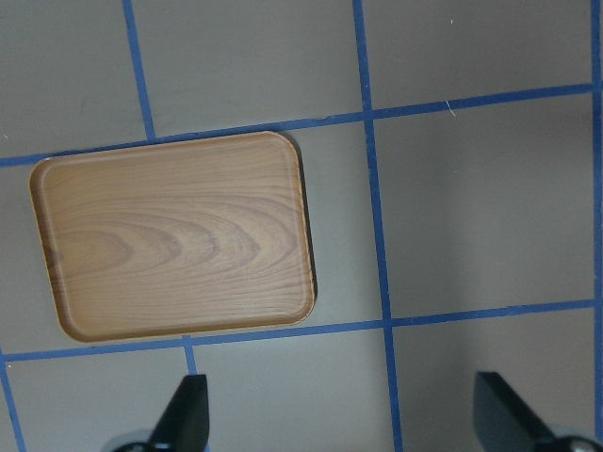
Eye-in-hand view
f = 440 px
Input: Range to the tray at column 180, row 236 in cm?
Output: 50.6
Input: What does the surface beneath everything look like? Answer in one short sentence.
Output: It is a plain grey surface marked with a grid of blue lines.
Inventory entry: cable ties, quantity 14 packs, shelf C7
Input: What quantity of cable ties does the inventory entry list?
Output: 14 packs
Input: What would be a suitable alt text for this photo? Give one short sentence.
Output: An empty wood-grain tray seen from above, with dark gripper fingers at the bottom edge.
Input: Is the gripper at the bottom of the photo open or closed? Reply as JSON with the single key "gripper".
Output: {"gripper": "open"}
